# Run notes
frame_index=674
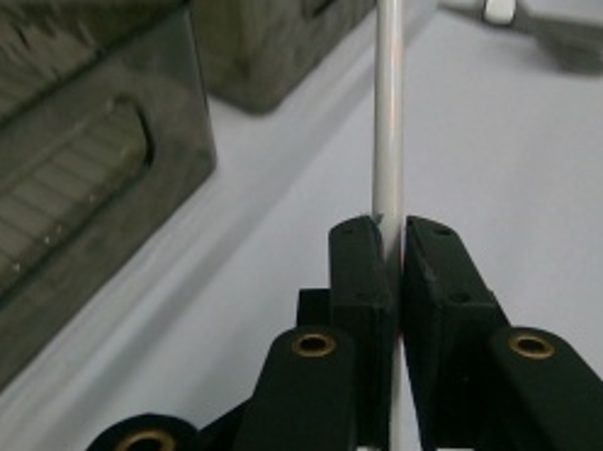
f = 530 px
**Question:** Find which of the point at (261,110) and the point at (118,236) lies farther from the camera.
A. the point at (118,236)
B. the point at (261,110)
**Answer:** B

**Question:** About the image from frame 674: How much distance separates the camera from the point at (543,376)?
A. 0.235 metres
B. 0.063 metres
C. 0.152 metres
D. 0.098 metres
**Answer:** B

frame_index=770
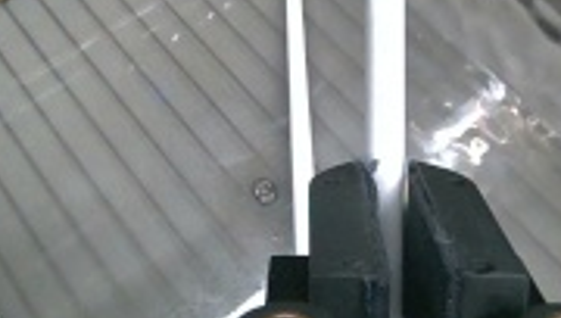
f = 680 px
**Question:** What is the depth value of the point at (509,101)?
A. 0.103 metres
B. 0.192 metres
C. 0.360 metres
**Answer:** B

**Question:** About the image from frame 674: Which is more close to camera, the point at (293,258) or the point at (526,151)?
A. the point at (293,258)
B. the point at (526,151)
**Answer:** A

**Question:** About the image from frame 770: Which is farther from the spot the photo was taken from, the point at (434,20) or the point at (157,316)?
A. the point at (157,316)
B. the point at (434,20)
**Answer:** B

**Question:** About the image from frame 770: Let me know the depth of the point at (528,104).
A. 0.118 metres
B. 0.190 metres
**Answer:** B

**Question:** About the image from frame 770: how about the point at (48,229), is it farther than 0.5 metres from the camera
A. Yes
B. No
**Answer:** B

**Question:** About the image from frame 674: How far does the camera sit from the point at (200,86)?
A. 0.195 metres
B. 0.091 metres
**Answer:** A

